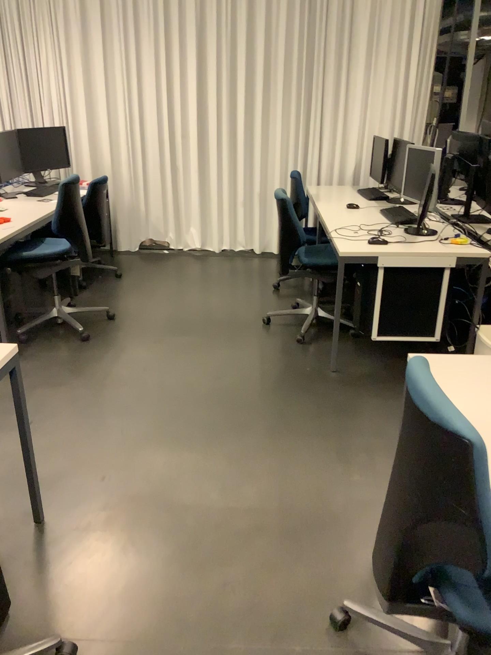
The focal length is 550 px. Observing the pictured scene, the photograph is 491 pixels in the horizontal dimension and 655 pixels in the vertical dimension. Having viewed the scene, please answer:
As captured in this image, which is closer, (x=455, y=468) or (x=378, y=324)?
(x=455, y=468)

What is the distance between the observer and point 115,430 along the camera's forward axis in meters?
2.63

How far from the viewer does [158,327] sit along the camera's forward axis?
380 centimetres

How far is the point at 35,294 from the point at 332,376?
8.33ft

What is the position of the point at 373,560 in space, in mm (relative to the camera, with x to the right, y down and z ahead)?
(328, 611, 1389)

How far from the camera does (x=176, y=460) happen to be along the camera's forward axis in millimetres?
2422

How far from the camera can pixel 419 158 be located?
12.1ft

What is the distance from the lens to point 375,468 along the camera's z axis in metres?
2.36

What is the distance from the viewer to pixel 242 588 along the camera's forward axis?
5.87 ft

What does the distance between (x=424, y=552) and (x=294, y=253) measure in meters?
2.60

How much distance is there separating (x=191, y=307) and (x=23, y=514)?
230 cm

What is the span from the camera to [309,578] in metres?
1.83

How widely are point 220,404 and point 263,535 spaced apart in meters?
0.95

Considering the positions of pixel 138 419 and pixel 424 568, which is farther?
pixel 138 419

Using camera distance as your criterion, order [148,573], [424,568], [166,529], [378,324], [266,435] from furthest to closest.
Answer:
[378,324] → [266,435] → [166,529] → [148,573] → [424,568]

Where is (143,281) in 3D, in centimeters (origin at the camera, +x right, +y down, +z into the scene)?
(-88, -34, 473)

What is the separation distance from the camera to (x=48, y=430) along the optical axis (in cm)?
260

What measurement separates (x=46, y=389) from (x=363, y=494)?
177cm

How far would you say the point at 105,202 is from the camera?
477 cm

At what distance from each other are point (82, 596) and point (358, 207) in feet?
10.5

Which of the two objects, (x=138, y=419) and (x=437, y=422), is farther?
(x=138, y=419)

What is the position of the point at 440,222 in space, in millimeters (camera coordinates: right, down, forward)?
(1306, -653, 3645)

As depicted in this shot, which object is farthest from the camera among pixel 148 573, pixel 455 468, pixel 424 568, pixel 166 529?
pixel 166 529
